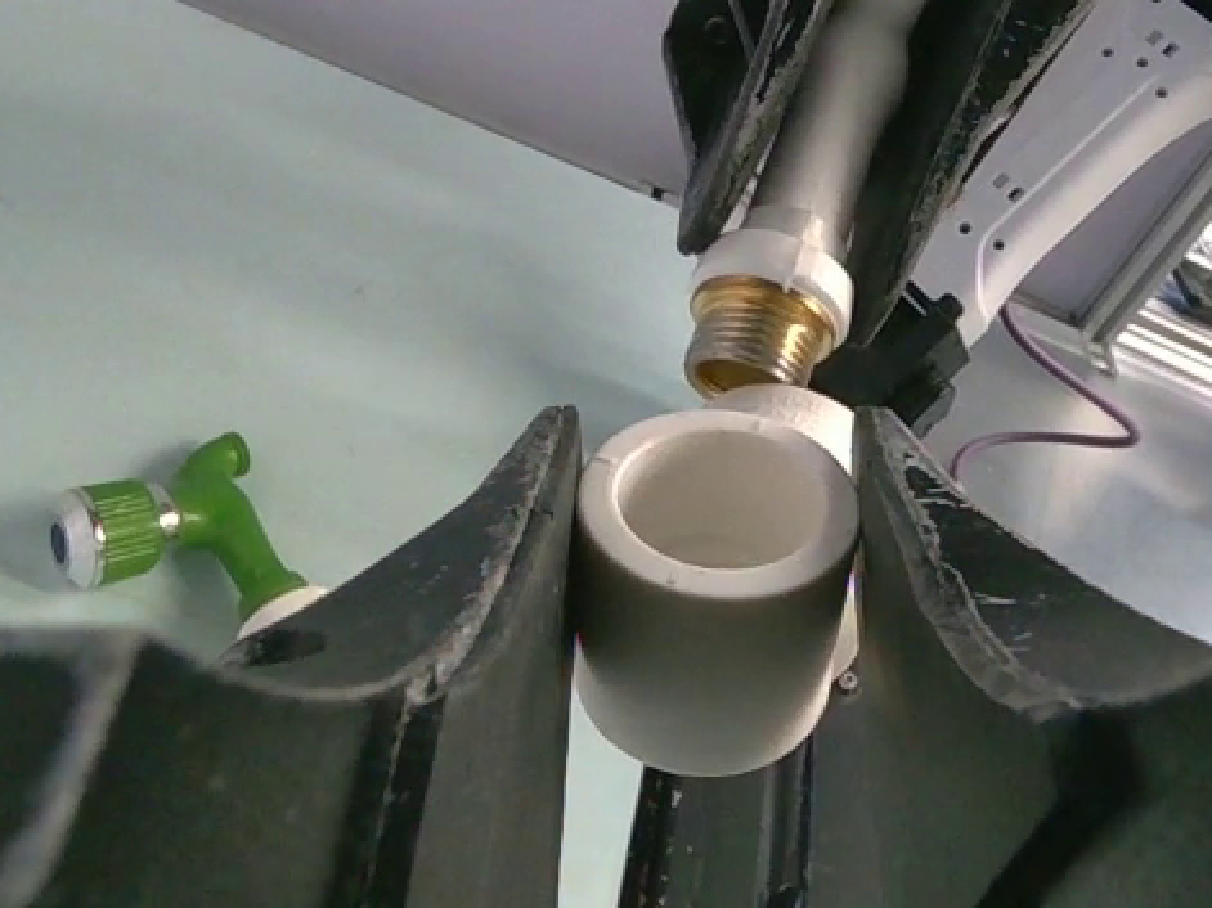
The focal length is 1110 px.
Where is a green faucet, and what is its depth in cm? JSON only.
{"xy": [117, 526], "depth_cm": 41.0}
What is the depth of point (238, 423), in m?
0.510
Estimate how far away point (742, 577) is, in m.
0.120
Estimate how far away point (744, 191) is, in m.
0.184
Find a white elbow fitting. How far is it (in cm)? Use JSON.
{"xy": [714, 500], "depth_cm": 13.7}
